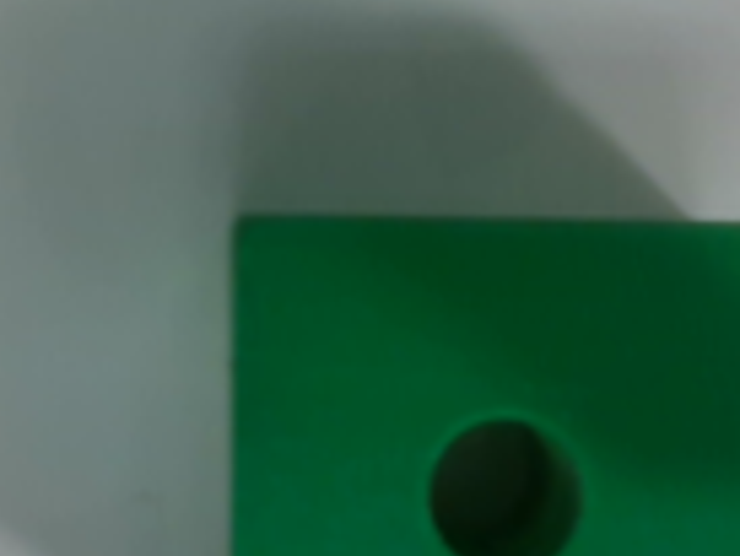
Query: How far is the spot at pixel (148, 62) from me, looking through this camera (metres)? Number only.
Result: 0.21
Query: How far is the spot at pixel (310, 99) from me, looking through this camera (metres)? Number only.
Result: 0.21
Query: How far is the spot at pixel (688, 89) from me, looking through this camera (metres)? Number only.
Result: 0.21
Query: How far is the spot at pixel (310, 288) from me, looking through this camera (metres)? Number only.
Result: 0.18
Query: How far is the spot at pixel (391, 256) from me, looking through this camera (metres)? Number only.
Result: 0.18
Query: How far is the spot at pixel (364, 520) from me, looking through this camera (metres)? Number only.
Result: 0.18
